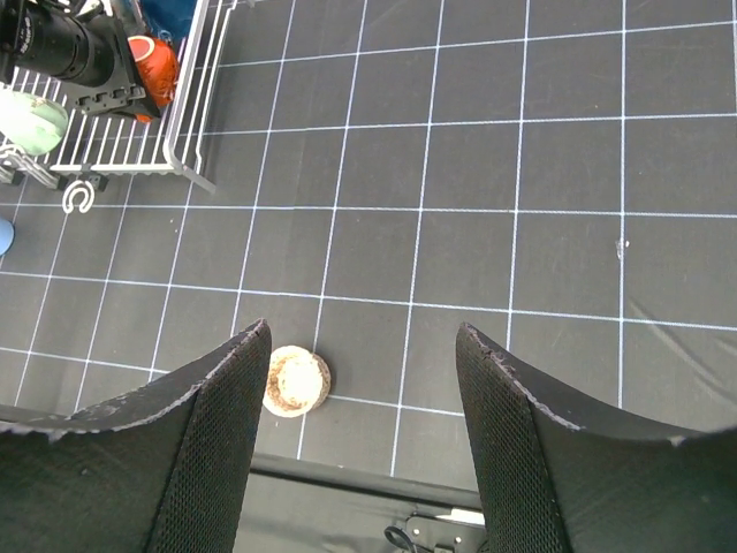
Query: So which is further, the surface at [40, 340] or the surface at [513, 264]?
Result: The surface at [40, 340]
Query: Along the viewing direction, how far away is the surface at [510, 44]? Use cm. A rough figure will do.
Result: 53 centimetres
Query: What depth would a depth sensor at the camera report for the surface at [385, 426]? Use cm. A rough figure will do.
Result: 47 centimetres
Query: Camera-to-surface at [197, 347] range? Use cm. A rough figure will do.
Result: 55 centimetres
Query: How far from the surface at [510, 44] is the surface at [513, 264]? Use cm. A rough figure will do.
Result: 27 centimetres
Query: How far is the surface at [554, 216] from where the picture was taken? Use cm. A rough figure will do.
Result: 47 centimetres
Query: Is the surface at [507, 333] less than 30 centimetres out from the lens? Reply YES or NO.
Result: NO
